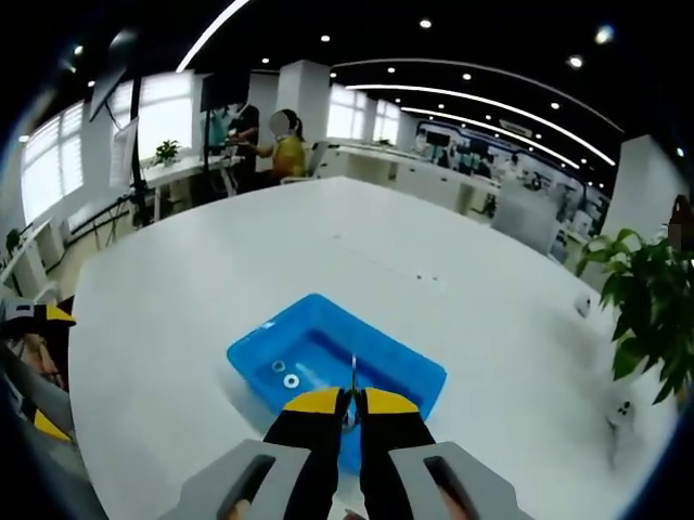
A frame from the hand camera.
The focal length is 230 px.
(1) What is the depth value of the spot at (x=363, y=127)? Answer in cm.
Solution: I'd estimate 484.1 centimeters.
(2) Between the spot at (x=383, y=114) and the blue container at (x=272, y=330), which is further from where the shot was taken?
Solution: The more distant is the spot at (x=383, y=114).
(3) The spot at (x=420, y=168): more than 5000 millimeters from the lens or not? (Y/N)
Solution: N
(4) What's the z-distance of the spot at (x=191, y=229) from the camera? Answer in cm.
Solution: Maybe 47.6 centimeters.
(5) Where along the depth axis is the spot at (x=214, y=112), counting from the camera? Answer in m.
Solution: Roughly 1.109 meters from the viewpoint.
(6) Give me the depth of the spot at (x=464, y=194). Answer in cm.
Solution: Somewhere near 234.6 centimeters.
